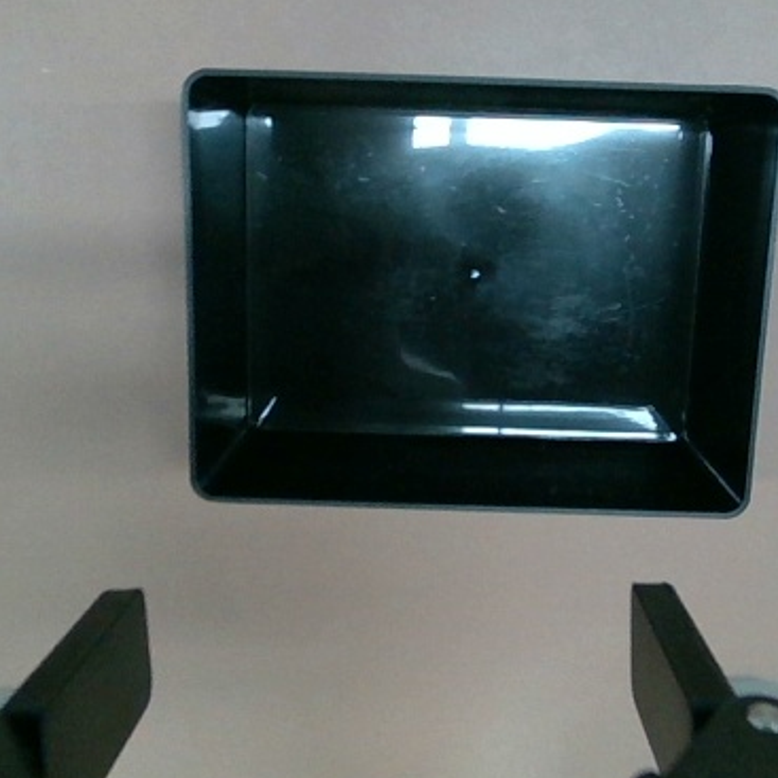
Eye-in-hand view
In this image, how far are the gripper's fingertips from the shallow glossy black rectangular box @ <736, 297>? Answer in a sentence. Measured at the fingertips, my distance to the shallow glossy black rectangular box @ <736, 297> is 381 mm.
